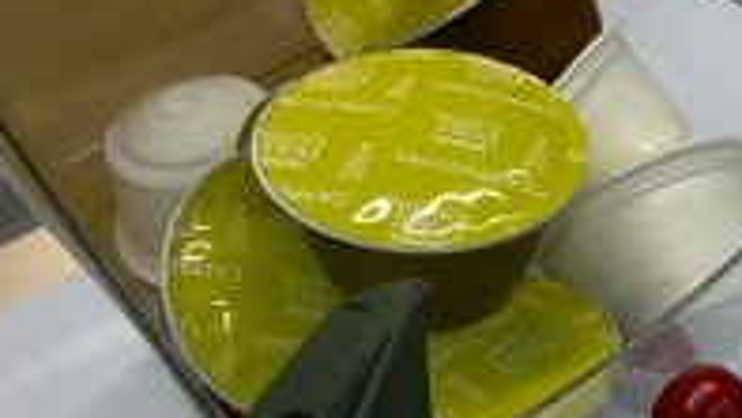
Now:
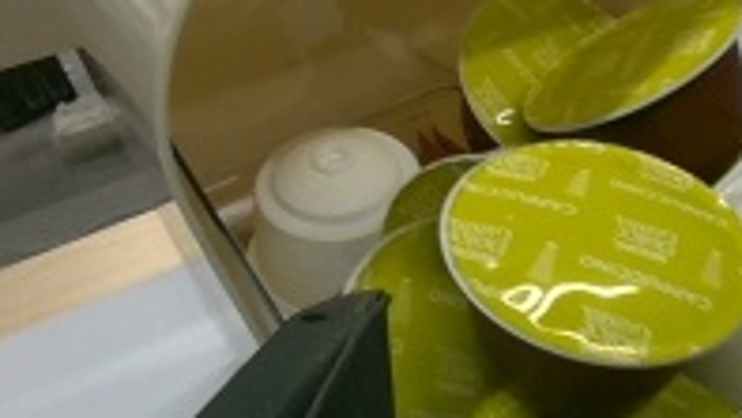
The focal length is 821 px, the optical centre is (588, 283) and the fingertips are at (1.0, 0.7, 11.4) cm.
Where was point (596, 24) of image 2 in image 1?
out of view
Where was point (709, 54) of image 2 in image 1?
out of view
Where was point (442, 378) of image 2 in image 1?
[290, 302]
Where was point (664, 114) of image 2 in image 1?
[500, 16]
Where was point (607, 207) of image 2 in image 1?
[429, 107]
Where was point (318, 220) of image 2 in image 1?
[167, 167]
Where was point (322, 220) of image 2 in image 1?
[171, 166]
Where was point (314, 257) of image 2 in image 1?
[169, 206]
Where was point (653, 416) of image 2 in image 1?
[506, 317]
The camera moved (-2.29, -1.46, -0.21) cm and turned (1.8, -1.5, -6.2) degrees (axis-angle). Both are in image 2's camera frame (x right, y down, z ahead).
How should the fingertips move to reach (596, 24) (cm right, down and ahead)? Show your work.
Same point in image 1: out of view, so can't triangulate
Depth ≈ 21.6 cm
Right of the camera = (x − centre x) × depth / focal length = (596 − 588) × 21.6 / 821 = 0.2 cm
Down from the camera = (y − centre y) × depth / focal length = (24 − 283) × 21.6 / 821 = -6.8 cm
Offset = (right, down, depth) − fingertips = (0.2, -6.8, 21.6) − (1.0, 0.7, 11.4) = (-0.8, -7.5, 10.2) cm
If I closed now, would that point be between the fingertips? no
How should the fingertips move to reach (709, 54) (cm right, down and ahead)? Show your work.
Same point in image 1: out of view, so can't triangulate
Depth ≈ 16.1 cm
Right of the camera = (x − centre x) × depth / focal length = (709 − 588) × 16.1 / 821 = 2.4 cm
Down from the camera = (y − centre y) × depth / focal length = (54 − 283) × 16.1 / 821 = -4.5 cm
Offset = (right, down, depth) − fingertips = (2.4, -4.5, 16.1) − (1.0, 0.7, 11.4) = (1.4, -5.2, 4.7) cm
If I closed now, would that point be between the fingertips? no
